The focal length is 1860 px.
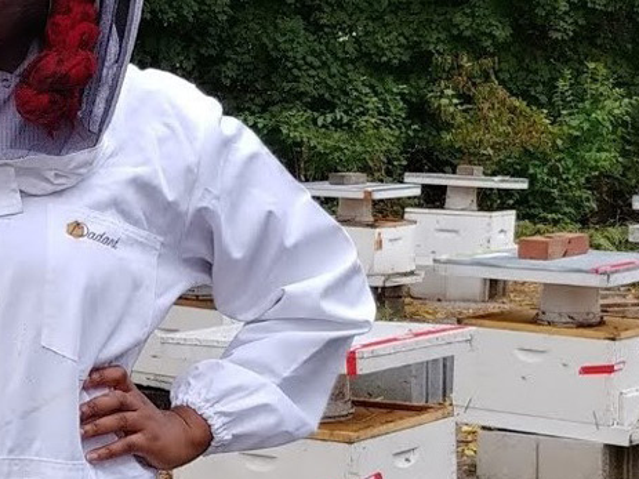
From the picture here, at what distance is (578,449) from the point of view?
766cm

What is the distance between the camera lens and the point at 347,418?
570cm

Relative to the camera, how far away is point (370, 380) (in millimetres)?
8821

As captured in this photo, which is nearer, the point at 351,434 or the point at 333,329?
the point at 333,329

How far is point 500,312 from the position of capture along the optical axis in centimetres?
792

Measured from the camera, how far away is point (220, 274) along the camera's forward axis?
253 centimetres

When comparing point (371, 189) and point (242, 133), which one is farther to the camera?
point (371, 189)

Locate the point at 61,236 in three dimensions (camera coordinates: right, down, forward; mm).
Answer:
(-318, -4, 2282)

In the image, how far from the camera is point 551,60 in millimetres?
20103

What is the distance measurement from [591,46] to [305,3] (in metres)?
3.06

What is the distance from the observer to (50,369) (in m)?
2.27

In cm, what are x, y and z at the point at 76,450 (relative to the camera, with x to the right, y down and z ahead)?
(-30, 26, 229)

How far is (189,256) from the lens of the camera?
249 centimetres

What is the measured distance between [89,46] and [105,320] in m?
0.35

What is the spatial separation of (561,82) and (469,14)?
118 cm

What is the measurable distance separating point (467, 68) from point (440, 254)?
5.77 m

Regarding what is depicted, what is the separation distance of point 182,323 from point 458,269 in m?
1.52

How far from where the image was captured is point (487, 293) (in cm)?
1368

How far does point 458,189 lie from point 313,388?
11796mm

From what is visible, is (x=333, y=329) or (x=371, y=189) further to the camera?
(x=371, y=189)

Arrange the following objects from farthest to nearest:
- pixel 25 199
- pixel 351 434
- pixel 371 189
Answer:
pixel 371 189
pixel 351 434
pixel 25 199

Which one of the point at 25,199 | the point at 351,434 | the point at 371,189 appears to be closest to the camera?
the point at 25,199

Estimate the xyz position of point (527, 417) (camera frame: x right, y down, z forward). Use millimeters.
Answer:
(841, 724, 7655)
